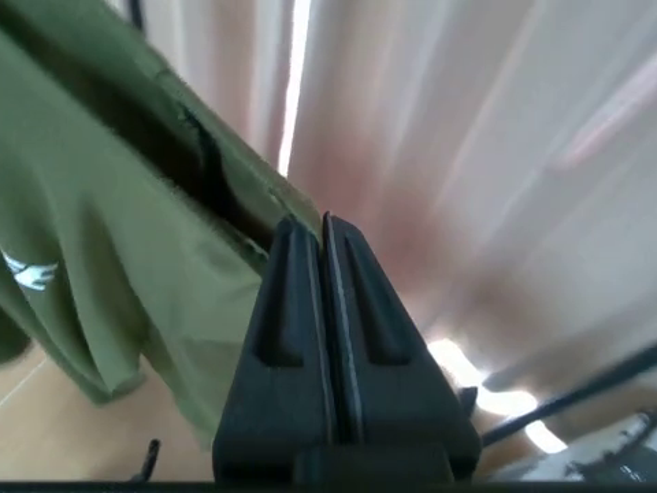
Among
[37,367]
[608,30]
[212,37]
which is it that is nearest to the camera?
[608,30]

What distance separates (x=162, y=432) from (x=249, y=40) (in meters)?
0.762

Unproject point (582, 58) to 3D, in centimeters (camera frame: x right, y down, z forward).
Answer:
(27.5, -20.5, 50.7)

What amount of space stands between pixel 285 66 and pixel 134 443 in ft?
2.537

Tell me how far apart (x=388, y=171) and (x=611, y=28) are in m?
0.342

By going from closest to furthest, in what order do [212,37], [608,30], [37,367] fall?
1. [608,30]
2. [212,37]
3. [37,367]

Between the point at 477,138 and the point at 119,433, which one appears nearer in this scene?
the point at 477,138

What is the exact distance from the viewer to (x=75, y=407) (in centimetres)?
87.6

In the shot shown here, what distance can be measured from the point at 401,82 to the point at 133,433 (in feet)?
2.711

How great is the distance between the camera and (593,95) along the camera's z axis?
20.88 inches

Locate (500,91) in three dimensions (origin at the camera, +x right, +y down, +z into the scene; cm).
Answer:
(21.1, -19.2, 56.9)

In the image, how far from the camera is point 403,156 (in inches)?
27.79

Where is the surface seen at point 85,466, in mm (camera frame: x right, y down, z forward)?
(-480, 435, 824)

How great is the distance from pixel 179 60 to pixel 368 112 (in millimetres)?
341

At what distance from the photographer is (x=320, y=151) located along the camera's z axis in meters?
0.767

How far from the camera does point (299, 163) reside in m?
0.812

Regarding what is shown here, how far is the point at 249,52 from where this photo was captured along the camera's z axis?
25.94 inches

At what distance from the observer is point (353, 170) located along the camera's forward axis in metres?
0.771

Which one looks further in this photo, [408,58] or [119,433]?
[119,433]

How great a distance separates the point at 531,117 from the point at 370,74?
215 millimetres

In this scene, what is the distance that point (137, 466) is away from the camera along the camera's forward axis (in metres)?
0.839

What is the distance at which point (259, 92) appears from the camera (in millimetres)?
714
